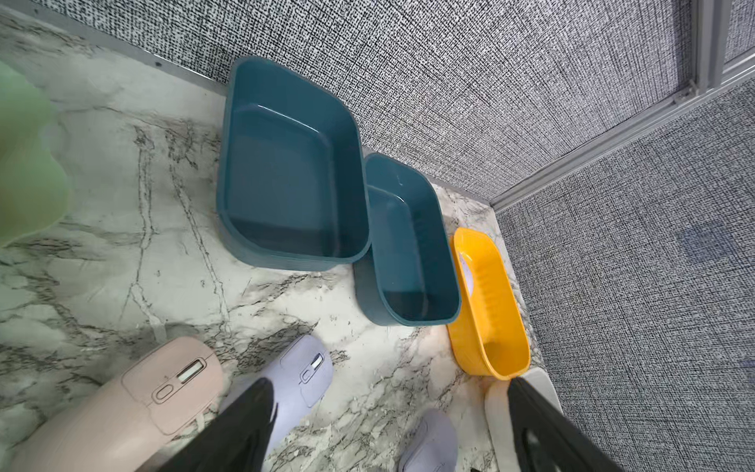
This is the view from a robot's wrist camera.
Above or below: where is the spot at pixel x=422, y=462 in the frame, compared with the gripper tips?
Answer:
below
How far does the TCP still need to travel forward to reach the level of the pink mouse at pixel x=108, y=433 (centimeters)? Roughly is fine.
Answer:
about 3 cm
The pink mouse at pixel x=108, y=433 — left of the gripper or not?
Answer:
yes
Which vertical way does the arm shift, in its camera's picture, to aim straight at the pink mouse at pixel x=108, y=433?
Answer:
down
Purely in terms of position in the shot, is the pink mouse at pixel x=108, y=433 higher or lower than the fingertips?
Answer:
lower
